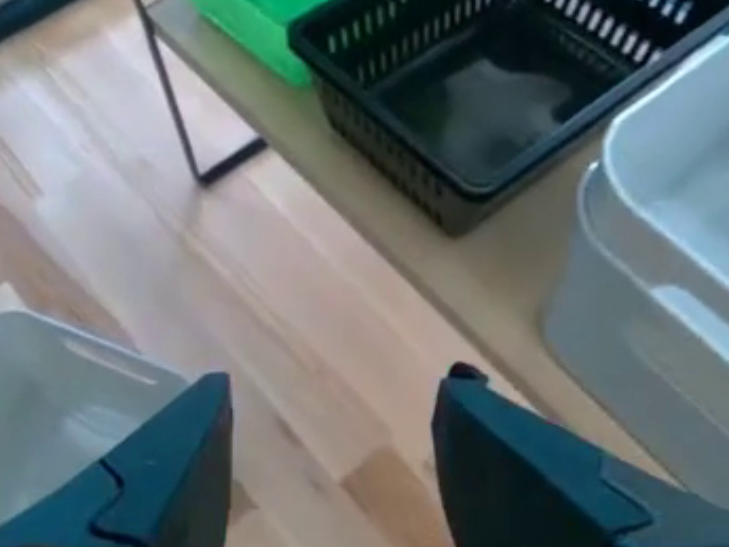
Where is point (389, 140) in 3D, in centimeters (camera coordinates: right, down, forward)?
(0.9, -5.3, 28.1)

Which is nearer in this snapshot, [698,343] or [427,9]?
[698,343]

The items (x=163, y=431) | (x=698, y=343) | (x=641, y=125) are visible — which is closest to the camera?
(x=163, y=431)

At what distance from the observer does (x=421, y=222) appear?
0.309 meters

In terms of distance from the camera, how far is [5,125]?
51.5cm

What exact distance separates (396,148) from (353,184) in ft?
0.127

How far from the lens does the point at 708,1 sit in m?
0.309

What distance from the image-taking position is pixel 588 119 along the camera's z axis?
27.4 centimetres

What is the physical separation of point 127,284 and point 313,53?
24.2 centimetres

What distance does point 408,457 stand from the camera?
0.404 m

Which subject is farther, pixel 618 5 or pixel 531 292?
pixel 618 5

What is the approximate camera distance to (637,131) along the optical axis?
22.1 centimetres

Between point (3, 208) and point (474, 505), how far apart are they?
1.585 ft

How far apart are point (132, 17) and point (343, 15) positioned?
0.360 meters

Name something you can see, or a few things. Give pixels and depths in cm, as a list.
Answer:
- grey basket (9, 431): 38.8 cm

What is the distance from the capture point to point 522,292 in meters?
0.293

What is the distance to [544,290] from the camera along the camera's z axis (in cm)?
29.4

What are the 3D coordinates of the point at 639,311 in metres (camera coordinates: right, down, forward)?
(0.079, 0.011, 0.211)
